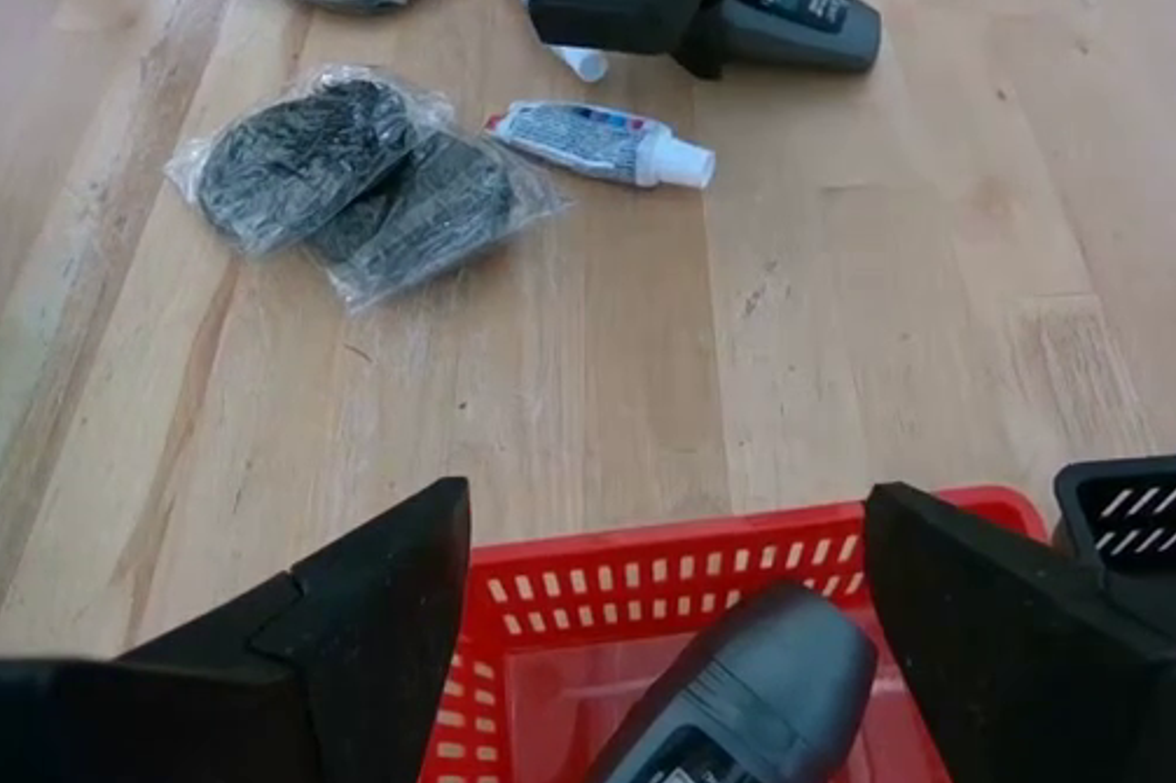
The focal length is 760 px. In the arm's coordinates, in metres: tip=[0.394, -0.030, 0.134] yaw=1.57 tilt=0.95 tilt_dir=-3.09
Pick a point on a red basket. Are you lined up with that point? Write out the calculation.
Red basket: pixel (588, 606)
Going straight down, the gripper lands at: (656, 661)
Offset right in the picture ≈ -0.018 m
Offset up in the picture ≈ 0.016 m
Picture right, in the arm's axes = (cos(yaw), sin(yaw)) = (cos(1.57), sin(1.57)) = (0.001, 1.000)
Picture up, in the arm's axes = (-sin(yaw), cos(yaw)) = (-1.000, 0.001)
Move = offset right · picture right + offset up · picture up = -0.018 · (0.001, 1.000) + 0.016 · (-1.000, 0.001) = (-0.016, -0.018) m
Target = tip + move = (0.394, -0.030) + (-0.016, -0.018) = (0.378, -0.048) m
Length of the move = √((-0.016)² + (-0.018)²) = 0.024 m
Lined up (within 0.02 m)? 0.024 ≥ 0.02, so no
